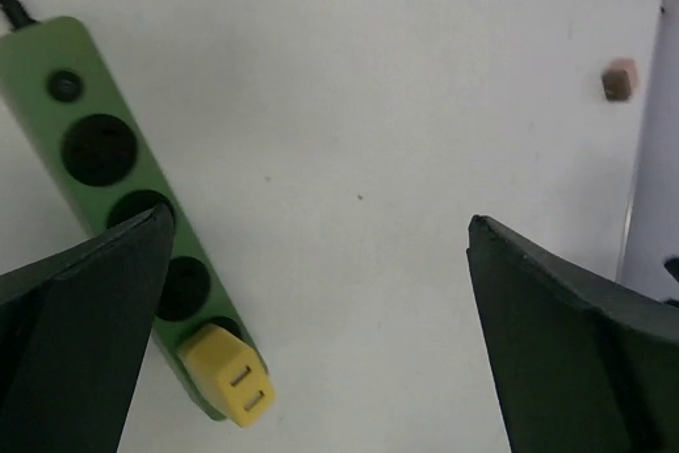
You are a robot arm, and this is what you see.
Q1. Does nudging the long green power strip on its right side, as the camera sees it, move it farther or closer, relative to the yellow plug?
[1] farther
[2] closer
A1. 1

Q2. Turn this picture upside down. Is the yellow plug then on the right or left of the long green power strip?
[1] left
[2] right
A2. 1

